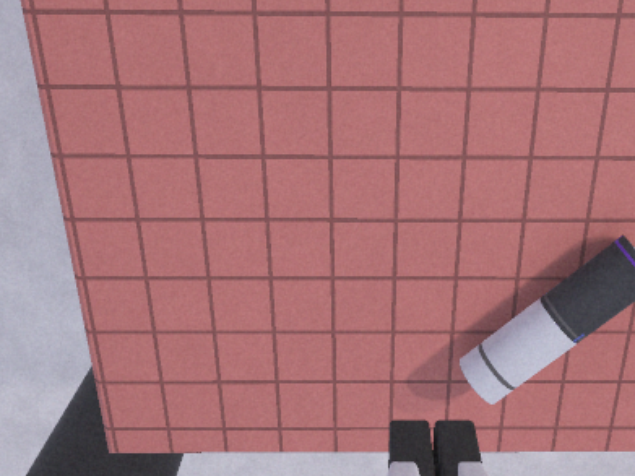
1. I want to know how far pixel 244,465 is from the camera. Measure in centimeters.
116.8 centimeters.
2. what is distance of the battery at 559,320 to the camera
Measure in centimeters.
21.9 centimeters.
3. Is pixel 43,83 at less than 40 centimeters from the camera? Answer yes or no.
Yes.
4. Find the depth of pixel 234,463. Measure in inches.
46.0 inches.
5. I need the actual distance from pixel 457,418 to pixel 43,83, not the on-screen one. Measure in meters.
0.168 meters.
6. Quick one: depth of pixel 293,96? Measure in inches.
8.5 inches.
